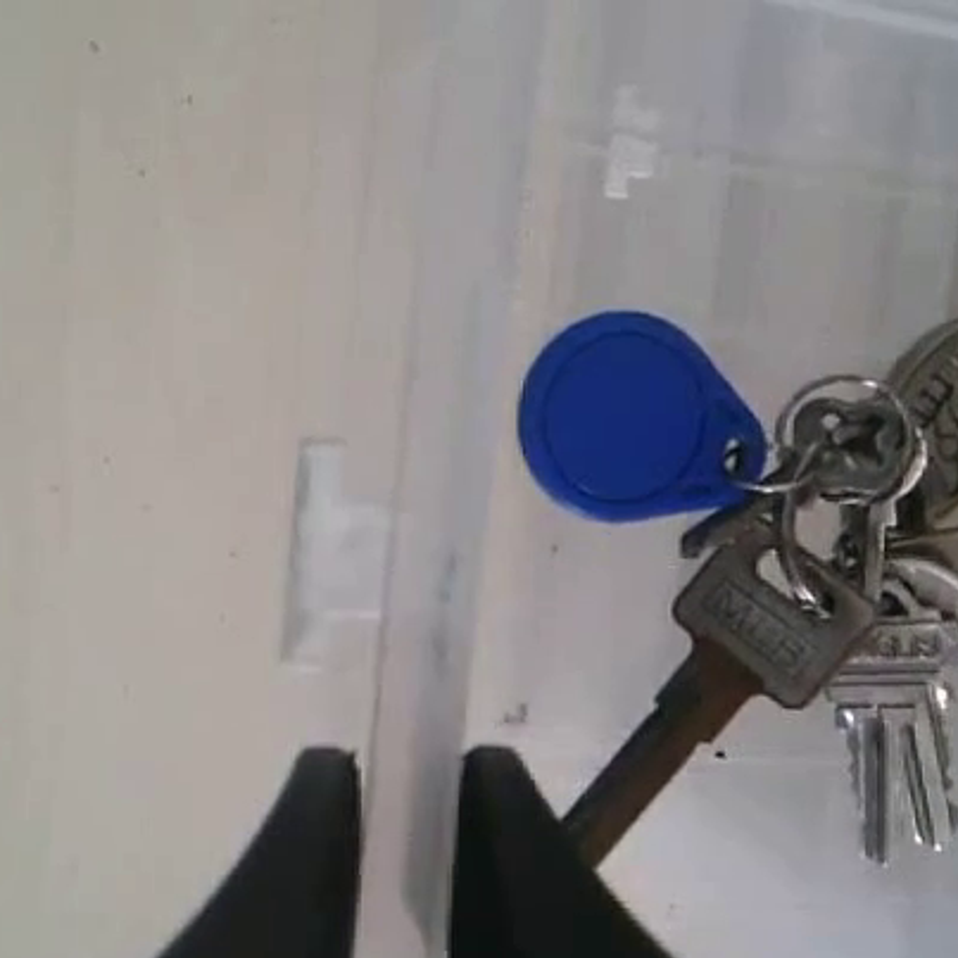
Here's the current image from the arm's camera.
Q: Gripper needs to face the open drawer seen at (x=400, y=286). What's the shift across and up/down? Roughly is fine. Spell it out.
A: zero centimetres to the left, two centimetres up
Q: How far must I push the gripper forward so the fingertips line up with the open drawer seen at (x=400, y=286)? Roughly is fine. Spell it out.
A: twenty-two centimetres
